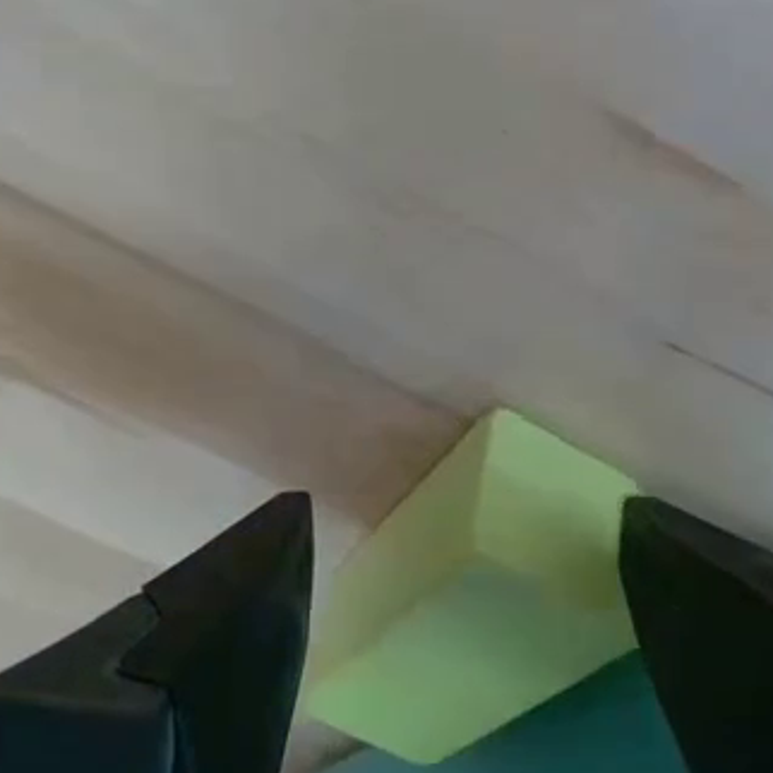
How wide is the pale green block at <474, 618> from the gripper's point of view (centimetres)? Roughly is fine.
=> 4 cm.
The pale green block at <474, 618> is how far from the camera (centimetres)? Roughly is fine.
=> 11 cm.
